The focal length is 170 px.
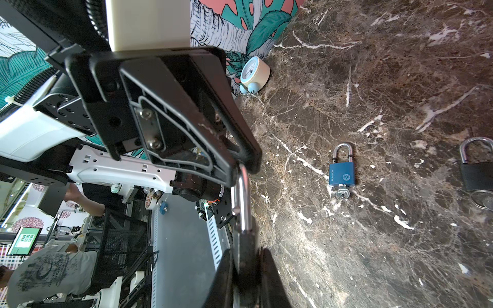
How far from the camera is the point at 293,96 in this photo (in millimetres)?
430

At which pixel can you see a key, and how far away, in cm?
[341,195], 27.8 cm

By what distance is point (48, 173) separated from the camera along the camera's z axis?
12.36 inches

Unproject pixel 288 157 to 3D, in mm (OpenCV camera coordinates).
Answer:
(97, -5, 387)

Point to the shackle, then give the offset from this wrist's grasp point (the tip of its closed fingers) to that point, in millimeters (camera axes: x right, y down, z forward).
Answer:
[241, 197], offset (0, -35, -18)

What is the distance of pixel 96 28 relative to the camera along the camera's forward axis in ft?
0.433

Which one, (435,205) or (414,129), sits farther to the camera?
(414,129)

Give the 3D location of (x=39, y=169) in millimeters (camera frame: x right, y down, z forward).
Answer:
(-366, 16, 307)

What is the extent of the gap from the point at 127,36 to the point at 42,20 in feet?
0.236

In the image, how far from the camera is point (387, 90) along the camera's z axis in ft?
0.931

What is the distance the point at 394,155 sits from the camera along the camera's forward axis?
251 mm

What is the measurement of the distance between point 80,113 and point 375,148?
39.2cm

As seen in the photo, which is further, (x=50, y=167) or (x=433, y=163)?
(x=50, y=167)

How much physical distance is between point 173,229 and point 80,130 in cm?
53.6

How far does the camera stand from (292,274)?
301 mm

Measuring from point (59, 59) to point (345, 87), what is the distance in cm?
40.8

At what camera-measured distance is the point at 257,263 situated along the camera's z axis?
0.260 feet

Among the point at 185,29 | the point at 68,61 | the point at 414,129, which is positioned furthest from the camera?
the point at 414,129

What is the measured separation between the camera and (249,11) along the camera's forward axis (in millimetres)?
537

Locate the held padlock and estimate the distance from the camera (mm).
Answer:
(243,245), 75 mm
